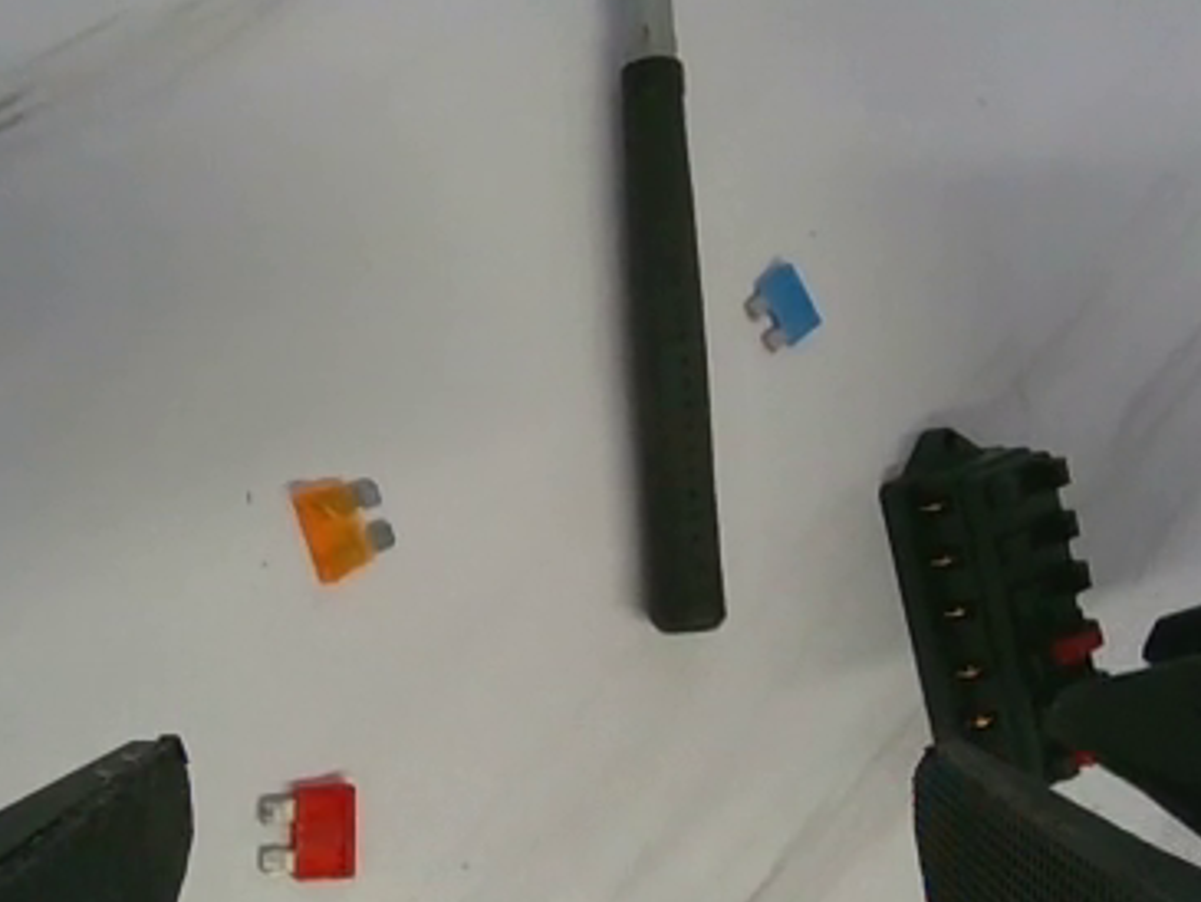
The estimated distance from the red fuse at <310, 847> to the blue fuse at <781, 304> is 19 centimetres.
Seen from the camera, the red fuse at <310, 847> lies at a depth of 26 centimetres.
